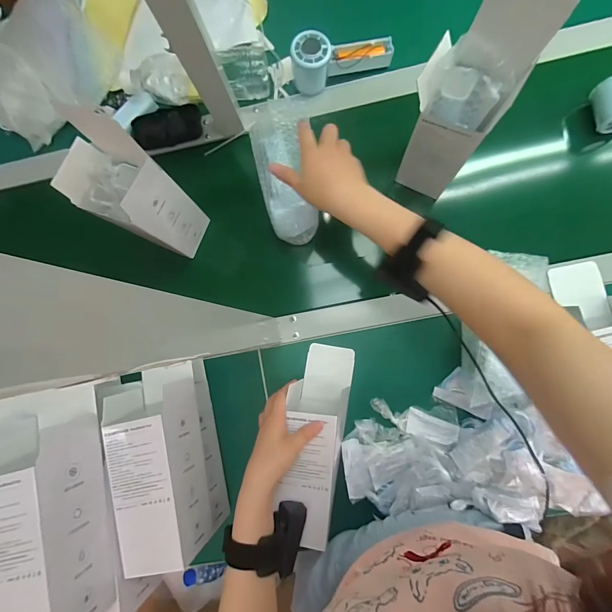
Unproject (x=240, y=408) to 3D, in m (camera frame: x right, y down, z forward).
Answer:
(-0.100, 0.157, 0.496)

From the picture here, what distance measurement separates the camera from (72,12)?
518 mm

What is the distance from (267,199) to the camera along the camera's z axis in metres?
0.464

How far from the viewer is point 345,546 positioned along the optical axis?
0.416 meters

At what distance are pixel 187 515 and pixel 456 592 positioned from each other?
0.293 meters

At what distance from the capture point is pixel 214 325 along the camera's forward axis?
448mm

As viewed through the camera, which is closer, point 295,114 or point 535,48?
point 535,48

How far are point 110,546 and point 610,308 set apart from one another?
69.0cm

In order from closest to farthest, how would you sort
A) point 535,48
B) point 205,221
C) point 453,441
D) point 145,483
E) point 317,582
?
point 535,48 → point 145,483 → point 317,582 → point 453,441 → point 205,221

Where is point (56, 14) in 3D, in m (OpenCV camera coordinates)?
(-0.394, -0.460, 0.513)

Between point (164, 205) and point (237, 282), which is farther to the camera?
point (237, 282)

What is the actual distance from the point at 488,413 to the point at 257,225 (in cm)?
43.6

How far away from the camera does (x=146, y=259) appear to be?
2.531 feet

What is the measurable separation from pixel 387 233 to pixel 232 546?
35.4cm

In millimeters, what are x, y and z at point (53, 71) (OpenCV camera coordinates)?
(-404, -375, 521)

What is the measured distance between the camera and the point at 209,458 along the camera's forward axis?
46.1 centimetres

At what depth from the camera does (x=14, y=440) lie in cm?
35.2

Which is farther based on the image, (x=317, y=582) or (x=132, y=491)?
(x=317, y=582)

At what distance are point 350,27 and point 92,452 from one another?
0.745 metres

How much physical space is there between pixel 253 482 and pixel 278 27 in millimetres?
675

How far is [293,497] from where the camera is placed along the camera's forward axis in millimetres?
404

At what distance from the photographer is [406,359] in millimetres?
490

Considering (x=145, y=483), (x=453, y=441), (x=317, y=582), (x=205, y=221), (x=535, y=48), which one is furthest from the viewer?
(x=205, y=221)
